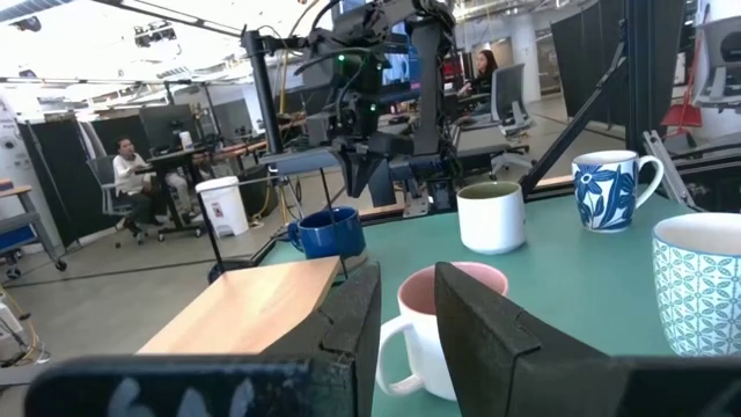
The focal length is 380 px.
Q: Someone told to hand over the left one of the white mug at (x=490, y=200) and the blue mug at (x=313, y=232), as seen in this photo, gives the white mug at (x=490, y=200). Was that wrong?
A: yes
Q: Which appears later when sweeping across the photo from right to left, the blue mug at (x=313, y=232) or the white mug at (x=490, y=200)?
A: the blue mug
